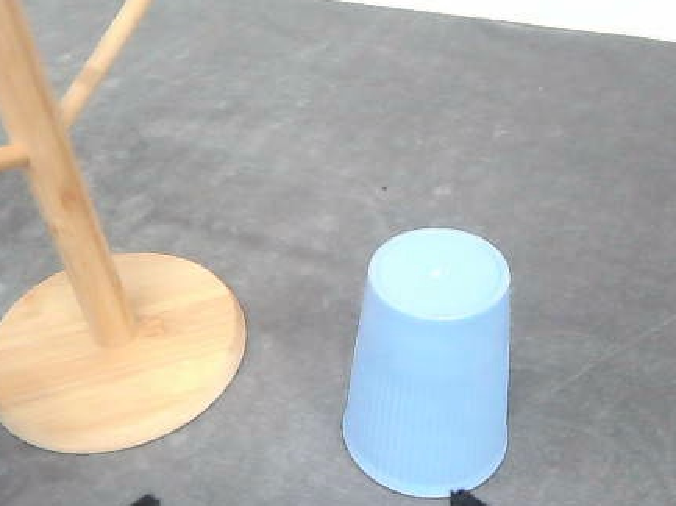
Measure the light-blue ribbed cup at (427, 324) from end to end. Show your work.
Physical size ≈ 12.5 cm
Opposite edges: (423, 496), (430, 229)
Apparent size = √((430 - 423)² + (496 - 229)²) = 267 px
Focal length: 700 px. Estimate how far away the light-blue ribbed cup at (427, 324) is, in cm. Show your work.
Distance from the camera = focal length × physical size / apparent size = 700 × 12.5 / 267 = 32.8 cm
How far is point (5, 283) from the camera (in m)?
0.464
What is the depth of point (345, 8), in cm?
71.7
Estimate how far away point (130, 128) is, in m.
0.587
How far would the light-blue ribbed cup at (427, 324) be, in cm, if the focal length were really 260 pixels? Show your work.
Distance from the camera = focal length × physical size / apparent size = 260 × 12.5 / 267 = 12.2 cm
